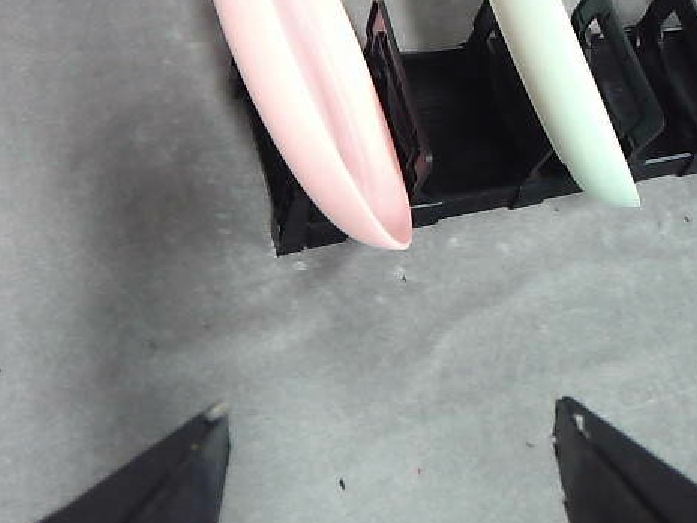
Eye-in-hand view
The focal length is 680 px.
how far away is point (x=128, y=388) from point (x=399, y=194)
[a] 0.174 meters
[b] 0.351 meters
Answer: [a]
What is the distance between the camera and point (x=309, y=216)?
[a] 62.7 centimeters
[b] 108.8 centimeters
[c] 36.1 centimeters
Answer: [c]
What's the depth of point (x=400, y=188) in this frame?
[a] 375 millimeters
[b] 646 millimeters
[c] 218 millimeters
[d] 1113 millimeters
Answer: [a]
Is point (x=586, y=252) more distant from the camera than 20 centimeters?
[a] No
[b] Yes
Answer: [b]
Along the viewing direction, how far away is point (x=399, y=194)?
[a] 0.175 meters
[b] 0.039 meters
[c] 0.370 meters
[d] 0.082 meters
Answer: [c]
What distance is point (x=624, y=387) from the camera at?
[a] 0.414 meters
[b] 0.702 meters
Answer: [a]
